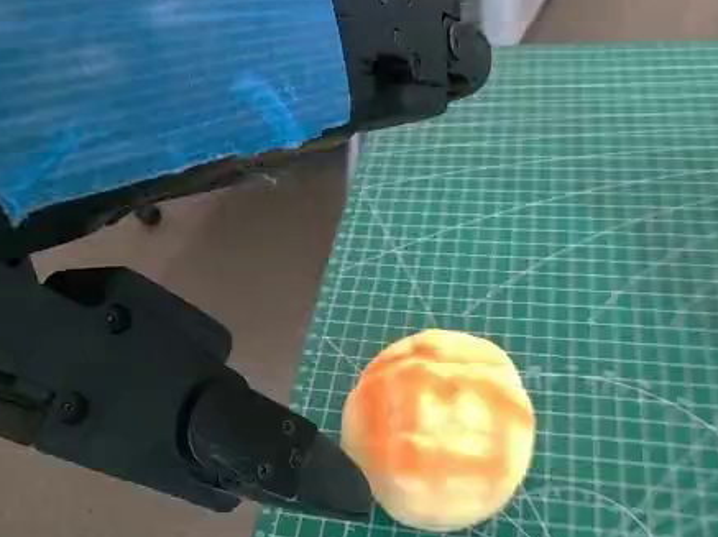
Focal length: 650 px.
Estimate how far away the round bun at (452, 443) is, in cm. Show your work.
Actual size: about 7.2 cm
Edge pixels: (388, 344), (497, 513)
Apparent size = sqrt((497 - 388)^2 + (513 - 344)^2) = 201 px
Depth = focal length * actual size / apparent size = 650 * 7.2 / 201 = 23.3 cm
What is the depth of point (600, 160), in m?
0.349
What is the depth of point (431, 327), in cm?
29.9
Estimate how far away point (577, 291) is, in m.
0.300
